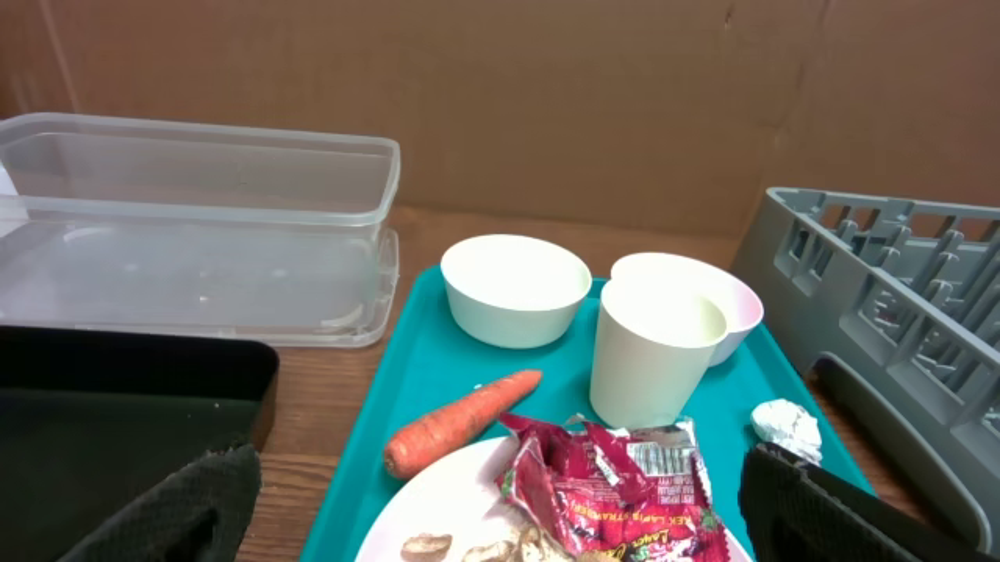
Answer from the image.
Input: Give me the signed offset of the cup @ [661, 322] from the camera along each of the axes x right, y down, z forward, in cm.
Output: (10.6, 2.7, 33.7)
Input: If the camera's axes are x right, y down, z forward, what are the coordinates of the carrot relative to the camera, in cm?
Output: (-2.5, 7.9, 28.6)
